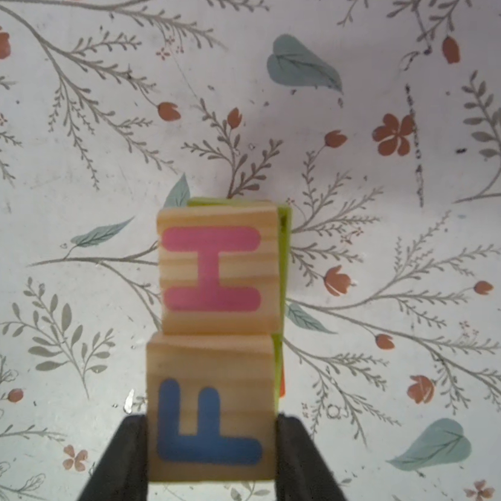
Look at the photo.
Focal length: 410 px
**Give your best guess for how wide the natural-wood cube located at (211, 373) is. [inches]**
Approx. 1.1 in.

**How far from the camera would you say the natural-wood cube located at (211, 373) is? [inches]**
Approx. 3.6 in.

